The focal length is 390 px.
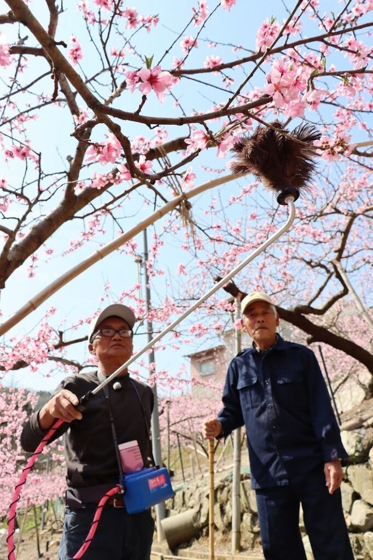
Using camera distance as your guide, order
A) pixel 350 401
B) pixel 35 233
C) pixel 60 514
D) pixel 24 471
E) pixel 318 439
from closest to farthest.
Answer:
1. pixel 24 471
2. pixel 318 439
3. pixel 35 233
4. pixel 350 401
5. pixel 60 514

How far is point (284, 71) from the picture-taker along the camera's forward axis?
1.53 metres

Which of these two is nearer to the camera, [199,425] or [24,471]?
[24,471]

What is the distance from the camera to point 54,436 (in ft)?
5.52

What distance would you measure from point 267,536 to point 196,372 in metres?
24.5

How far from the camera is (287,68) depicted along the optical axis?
1.52m

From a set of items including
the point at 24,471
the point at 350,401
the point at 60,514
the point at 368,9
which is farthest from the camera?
the point at 60,514

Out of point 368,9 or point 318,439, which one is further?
point 368,9

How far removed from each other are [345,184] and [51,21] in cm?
639

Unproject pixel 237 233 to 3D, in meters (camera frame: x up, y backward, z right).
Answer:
(0.91, -7.72, 1.01)

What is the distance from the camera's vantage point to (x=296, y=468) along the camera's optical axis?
192 cm

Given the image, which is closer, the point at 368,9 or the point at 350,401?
the point at 368,9

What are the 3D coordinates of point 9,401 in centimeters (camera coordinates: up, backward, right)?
(-316, -1022, -464)

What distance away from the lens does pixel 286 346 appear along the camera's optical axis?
7.39 ft

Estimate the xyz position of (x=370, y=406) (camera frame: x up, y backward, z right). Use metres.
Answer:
(-1.80, -5.59, 2.63)

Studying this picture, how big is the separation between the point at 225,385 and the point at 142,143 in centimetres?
288

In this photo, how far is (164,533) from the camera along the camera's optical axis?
5898 mm

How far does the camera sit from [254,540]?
16.2 feet

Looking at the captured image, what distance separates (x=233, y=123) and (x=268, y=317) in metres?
1.13

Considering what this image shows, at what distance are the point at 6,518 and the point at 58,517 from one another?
593cm

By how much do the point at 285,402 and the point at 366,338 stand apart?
10956mm

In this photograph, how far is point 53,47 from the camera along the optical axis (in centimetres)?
136

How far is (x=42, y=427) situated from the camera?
166cm
